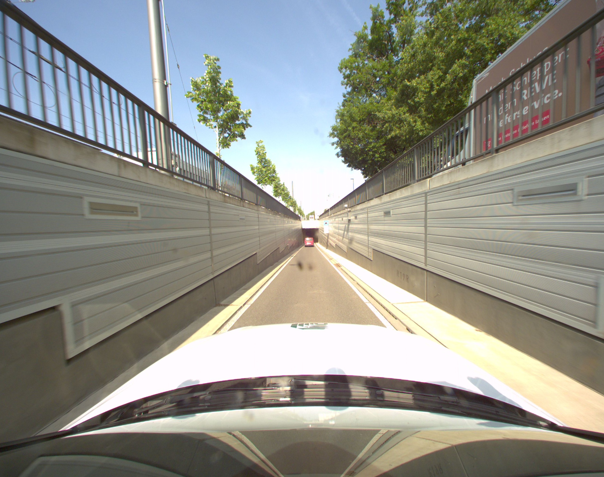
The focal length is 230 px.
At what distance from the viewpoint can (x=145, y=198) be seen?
10.2ft

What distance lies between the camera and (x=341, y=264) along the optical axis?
13.3 m

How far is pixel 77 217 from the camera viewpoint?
2183mm

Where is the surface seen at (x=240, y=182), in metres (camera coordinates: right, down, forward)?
(-2.43, -2.01, 8.33)

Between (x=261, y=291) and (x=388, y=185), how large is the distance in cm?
558

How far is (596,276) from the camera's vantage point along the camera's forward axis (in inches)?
81.4

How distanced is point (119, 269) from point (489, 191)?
497 cm

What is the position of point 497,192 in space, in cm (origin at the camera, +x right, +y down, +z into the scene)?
(266, -62, 314)

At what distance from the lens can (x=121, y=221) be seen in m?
2.68

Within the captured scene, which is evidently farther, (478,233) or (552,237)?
(478,233)

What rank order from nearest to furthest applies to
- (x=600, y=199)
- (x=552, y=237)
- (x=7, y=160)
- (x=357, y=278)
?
(x=7, y=160) < (x=600, y=199) < (x=552, y=237) < (x=357, y=278)

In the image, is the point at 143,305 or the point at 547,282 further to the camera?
the point at 143,305

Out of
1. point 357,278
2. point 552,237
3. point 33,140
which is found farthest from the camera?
point 357,278

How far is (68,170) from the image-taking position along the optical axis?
6.93 feet

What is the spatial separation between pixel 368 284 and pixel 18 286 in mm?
6937

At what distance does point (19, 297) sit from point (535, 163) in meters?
5.06

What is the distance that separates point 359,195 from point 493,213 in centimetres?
954

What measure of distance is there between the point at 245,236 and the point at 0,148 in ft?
20.5

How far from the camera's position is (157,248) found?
3.31 metres

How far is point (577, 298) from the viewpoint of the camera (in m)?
2.24

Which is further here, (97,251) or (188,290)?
(188,290)

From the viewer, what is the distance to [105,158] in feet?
8.49

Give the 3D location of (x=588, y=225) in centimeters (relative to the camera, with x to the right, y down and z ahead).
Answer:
(265, -11, 212)
